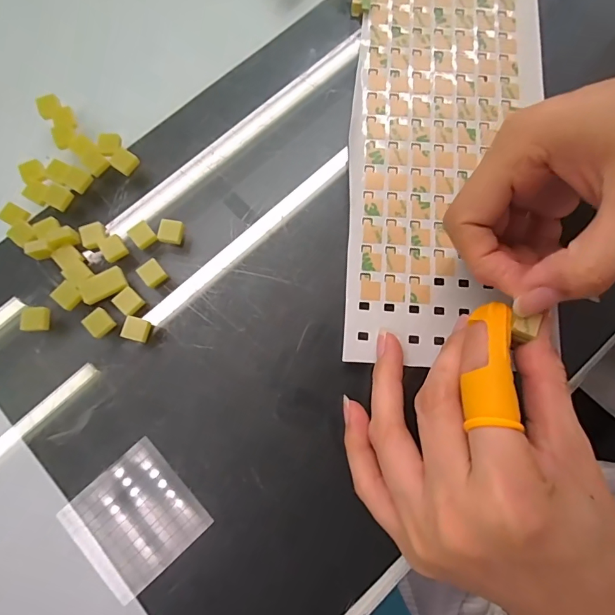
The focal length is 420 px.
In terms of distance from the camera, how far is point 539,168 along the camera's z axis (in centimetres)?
15.0

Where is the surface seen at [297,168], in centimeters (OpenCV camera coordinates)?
(-2.4, -33.6, 101.4)

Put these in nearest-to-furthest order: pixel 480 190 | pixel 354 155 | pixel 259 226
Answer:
1. pixel 480 190
2. pixel 354 155
3. pixel 259 226

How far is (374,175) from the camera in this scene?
216 millimetres

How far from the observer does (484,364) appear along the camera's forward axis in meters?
0.15

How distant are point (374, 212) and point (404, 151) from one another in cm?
3.8

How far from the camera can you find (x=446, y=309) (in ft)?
0.66

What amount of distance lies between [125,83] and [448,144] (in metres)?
1.05

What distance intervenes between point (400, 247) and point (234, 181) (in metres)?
0.86

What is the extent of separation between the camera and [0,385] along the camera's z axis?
83.0cm

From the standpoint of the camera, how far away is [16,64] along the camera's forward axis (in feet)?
3.00

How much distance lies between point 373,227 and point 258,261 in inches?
25.75

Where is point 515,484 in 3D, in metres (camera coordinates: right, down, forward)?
(0.066, 0.056, 0.132)

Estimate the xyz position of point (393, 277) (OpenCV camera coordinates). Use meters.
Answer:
(0.042, -0.015, 0.204)

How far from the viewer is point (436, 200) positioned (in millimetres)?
213

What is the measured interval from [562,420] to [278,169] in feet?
3.09

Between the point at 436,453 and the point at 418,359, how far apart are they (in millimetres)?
53

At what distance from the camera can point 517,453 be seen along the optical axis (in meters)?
0.14

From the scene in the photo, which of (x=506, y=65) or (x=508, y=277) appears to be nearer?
(x=508, y=277)

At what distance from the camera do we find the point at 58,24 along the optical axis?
34.86 inches

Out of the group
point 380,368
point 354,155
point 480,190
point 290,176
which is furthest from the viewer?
point 290,176

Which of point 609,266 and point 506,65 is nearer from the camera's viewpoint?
point 609,266

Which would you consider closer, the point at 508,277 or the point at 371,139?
the point at 508,277
